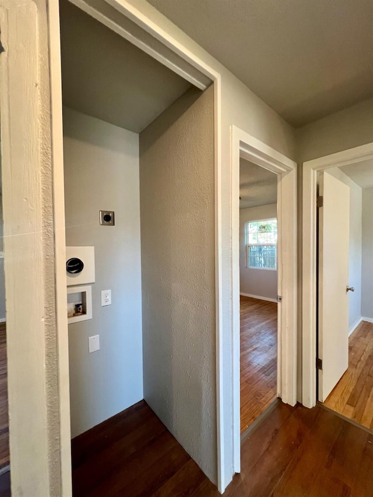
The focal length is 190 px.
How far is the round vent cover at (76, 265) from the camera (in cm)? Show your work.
Endpoints: (66, 266), (84, 266)
Real size ≈ 12.5 cm
Size in pixels = 84 − 66 = 18 px
Distance = focal length × real size / size in pixels = 190 × 12.5 / 18 = 131.9 cm
